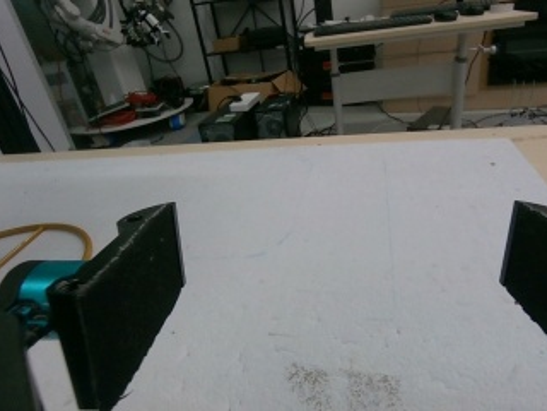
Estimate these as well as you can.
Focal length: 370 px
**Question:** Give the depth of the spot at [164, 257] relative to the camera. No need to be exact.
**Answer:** Approx. 94 mm

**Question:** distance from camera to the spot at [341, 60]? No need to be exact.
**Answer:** Approx. 2475 mm

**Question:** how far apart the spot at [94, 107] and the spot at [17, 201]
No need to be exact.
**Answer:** Approx. 2737 mm

